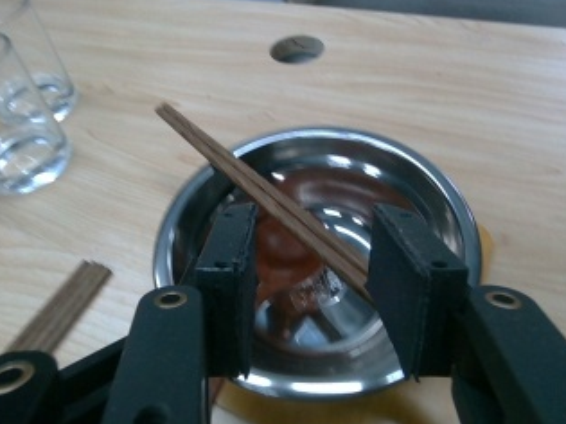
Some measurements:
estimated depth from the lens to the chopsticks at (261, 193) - 18 centimeters
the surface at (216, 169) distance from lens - 20 centimeters
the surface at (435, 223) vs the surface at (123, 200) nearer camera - the surface at (435, 223)
